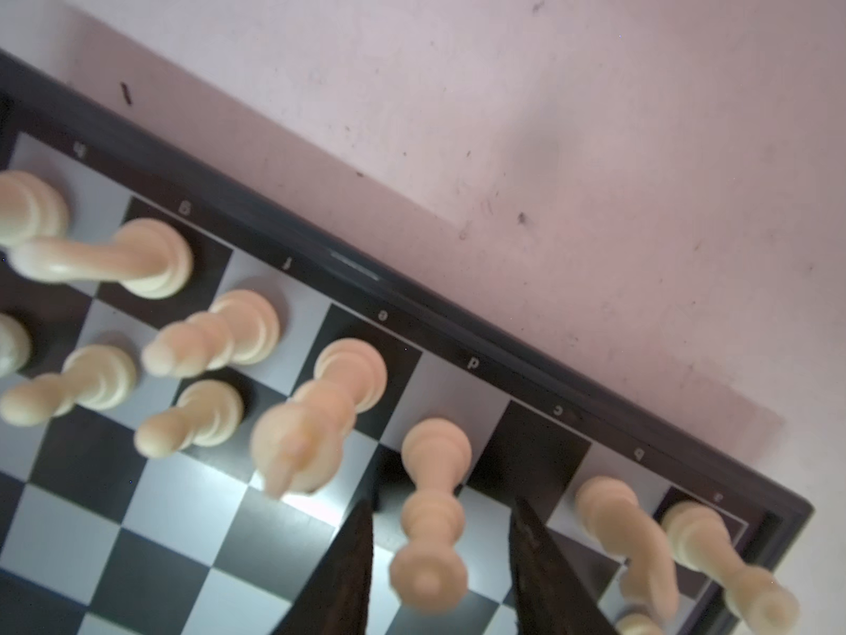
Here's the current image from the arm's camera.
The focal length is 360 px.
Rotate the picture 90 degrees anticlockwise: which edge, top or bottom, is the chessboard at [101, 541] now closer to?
bottom
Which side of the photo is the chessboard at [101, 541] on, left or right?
left
